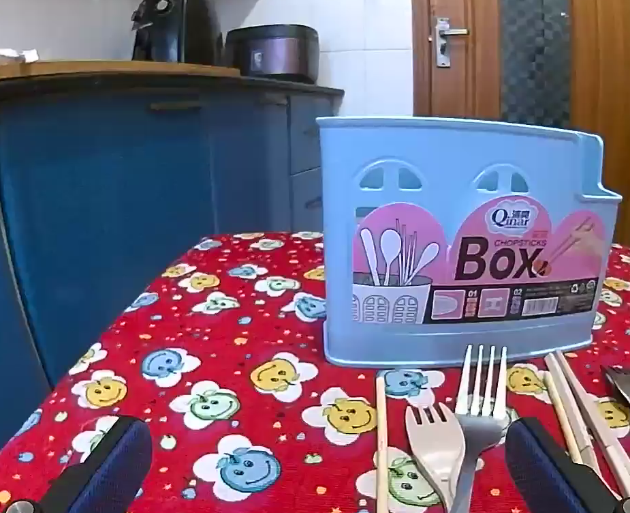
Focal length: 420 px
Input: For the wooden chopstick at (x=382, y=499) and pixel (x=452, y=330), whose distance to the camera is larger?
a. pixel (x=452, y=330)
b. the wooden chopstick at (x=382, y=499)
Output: a
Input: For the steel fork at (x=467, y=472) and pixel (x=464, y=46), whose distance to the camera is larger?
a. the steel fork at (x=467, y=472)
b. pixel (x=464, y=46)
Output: b
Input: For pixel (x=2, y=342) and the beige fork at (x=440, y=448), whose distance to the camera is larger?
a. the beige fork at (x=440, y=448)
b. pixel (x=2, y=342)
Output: b
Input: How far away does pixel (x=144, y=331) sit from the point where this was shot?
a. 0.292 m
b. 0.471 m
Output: a
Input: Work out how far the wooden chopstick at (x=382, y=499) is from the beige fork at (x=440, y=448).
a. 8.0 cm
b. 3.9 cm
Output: b
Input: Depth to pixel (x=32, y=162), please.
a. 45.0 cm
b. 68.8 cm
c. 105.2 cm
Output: a
